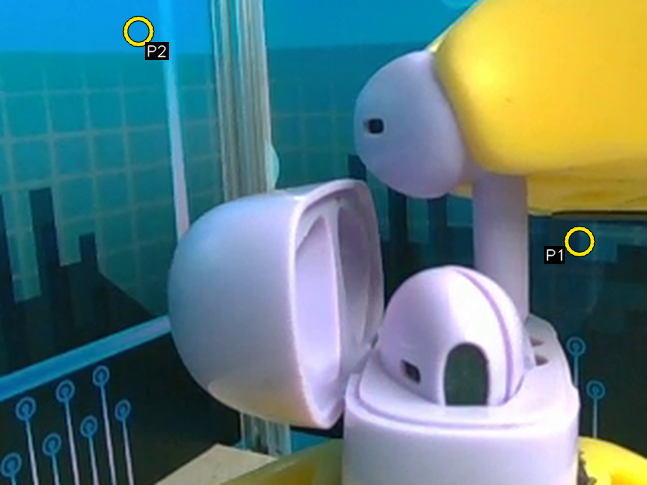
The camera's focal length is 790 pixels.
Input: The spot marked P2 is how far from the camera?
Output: approximately 729 mm
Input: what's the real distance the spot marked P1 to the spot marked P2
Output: approximately 436 mm
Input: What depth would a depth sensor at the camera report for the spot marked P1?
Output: approximately 671 mm
